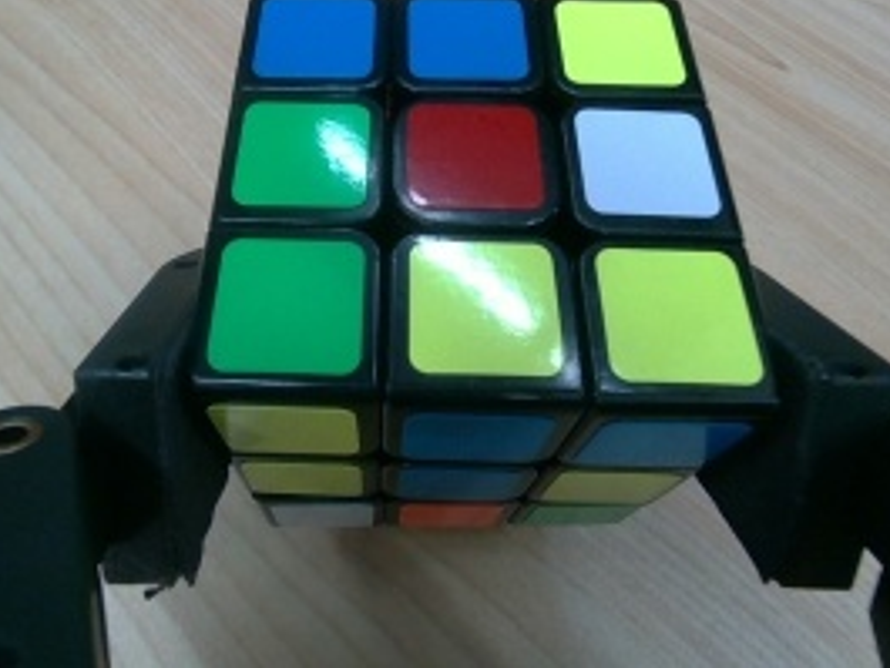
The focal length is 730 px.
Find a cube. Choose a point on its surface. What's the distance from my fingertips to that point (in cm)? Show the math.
Where the fingertips would meet: pixel (435, 320), depth: about 11.2 cm
Cube: pixel (475, 199), depth: about 7.6 cm
Forward = object depth - fingertip depth = 7.6 - 11.2 = -3.6 cm
Right of the fingertips: about 0.1 cm
Down from the fingertips: about -1.5 cm
Straight-line distance = sqrt(forward^2 + right^2 + down^2) = sqrt((-3.6)^2 + 0.1^2 + (-1.5)^2) = 3.9 cm
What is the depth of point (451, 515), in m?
0.098
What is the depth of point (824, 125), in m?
0.196
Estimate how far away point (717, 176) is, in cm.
7.7
